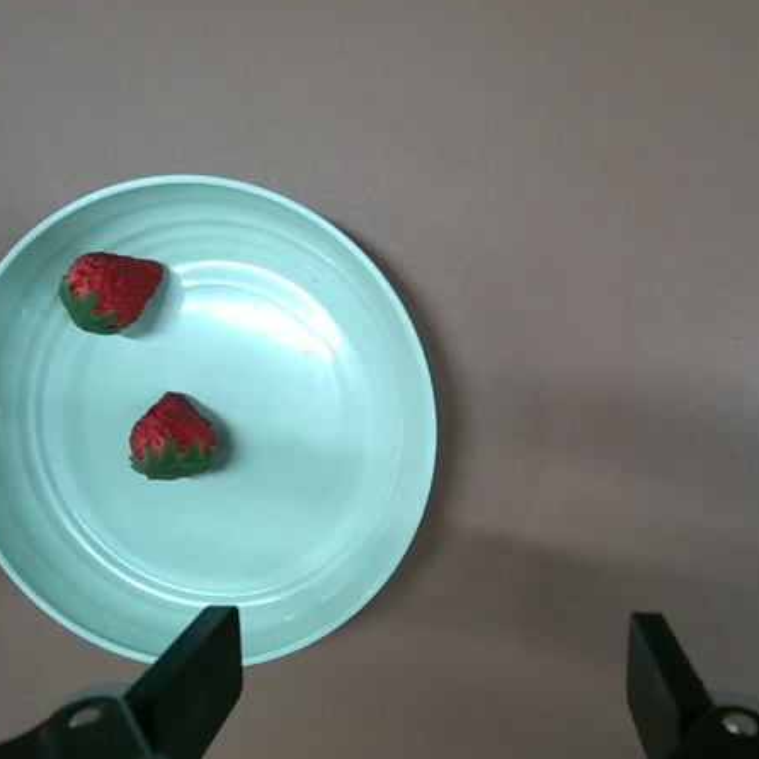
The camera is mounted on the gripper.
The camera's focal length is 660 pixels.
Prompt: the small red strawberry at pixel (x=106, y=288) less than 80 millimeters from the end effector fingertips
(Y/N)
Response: N.

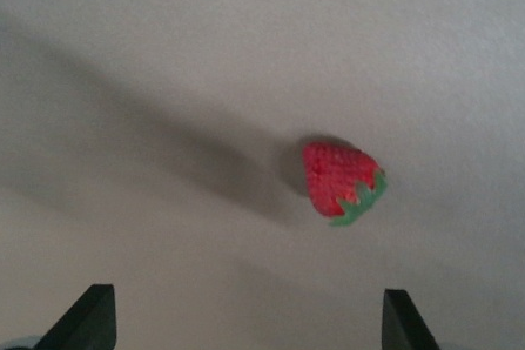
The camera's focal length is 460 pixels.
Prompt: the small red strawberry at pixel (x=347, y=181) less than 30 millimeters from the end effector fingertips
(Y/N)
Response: N.

